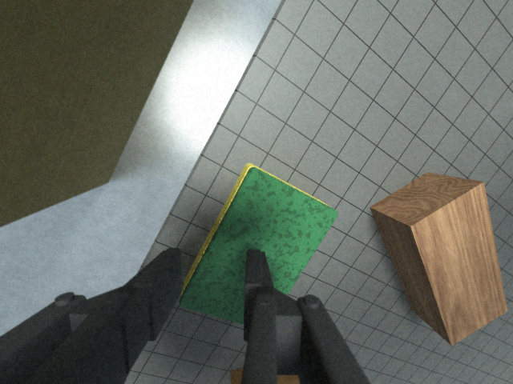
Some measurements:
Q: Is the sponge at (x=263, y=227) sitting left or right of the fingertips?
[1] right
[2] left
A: 1
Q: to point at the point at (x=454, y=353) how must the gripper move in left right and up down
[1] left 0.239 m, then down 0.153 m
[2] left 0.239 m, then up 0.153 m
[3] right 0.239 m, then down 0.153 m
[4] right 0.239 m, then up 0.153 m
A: 3
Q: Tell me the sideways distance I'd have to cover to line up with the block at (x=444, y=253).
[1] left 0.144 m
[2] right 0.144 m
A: 2
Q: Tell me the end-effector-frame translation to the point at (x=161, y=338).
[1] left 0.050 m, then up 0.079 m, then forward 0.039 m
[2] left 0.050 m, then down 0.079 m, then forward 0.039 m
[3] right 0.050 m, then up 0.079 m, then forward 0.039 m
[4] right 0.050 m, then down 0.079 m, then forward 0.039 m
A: 2
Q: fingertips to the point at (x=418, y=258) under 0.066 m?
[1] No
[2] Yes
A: 1
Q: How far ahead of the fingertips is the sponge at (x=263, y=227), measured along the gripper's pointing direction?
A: 0.016 m
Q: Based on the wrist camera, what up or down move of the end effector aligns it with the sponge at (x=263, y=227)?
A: up 0.017 m
